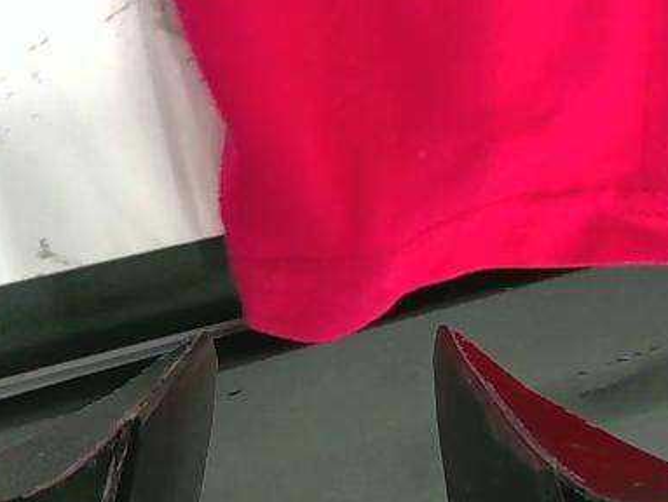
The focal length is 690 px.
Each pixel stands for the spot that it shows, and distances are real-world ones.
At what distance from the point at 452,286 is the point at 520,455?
4.15 inches

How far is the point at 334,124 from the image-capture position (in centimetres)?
14.9

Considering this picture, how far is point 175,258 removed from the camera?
0.15 metres

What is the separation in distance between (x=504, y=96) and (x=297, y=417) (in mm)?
96

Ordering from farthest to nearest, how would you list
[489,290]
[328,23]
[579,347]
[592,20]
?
1. [579,347]
2. [489,290]
3. [592,20]
4. [328,23]

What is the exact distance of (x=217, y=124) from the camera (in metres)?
0.15

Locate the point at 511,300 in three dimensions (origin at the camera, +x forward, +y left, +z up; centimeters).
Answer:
(19.6, -5.1, -1.4)

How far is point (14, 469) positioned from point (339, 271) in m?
0.09

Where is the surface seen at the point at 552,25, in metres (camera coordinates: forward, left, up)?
(0.163, -0.052, 0.054)

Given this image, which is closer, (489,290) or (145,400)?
(145,400)

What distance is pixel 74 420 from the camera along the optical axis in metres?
0.10

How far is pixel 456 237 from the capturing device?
0.571 feet

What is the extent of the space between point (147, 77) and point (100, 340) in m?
0.06

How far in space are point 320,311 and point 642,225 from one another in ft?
0.31

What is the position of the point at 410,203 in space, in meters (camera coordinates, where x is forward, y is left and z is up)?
(0.160, -0.018, 0.011)

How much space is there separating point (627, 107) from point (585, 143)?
0.050 feet

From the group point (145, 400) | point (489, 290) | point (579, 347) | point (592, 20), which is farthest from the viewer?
point (579, 347)

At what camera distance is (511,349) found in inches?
7.94

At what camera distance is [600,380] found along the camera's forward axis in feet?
0.73

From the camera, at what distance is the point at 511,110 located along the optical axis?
0.542 feet

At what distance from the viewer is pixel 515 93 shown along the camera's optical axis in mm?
164

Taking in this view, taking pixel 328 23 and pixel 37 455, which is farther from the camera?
pixel 328 23

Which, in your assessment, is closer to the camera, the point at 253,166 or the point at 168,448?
the point at 168,448
